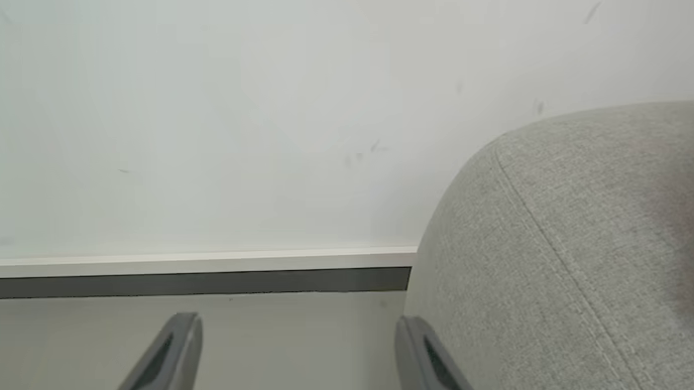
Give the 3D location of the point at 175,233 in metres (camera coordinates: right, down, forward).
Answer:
(-0.227, 0.048, 0.636)

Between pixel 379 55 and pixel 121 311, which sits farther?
pixel 121 311

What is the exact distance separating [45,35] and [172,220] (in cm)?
24.0

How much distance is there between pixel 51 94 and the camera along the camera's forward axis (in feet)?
1.792

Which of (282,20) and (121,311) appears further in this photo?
(121,311)

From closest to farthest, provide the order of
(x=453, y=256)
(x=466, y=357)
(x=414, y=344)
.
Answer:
(x=414, y=344)
(x=466, y=357)
(x=453, y=256)

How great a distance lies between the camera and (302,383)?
21.60 inches

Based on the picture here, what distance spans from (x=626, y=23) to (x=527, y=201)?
1.208ft

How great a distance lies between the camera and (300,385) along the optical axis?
54.6 centimetres

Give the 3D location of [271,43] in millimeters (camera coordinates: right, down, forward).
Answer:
(-79, -152, 536)

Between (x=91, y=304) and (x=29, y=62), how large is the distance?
1.073 feet

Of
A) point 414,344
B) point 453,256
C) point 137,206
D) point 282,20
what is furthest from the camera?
point 137,206

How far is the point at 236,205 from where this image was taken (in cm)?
61.9

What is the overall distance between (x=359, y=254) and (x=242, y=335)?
0.187 m

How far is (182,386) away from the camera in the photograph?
0.085 metres

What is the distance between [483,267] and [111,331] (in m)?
0.547

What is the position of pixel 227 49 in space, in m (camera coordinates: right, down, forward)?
(-0.125, -0.148, 0.537)

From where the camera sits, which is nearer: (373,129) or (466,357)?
(466,357)

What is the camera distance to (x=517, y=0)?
527mm

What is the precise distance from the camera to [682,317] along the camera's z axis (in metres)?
0.172

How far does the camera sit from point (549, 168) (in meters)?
0.281

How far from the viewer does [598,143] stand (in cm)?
28.2

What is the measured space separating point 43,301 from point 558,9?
29.04 inches
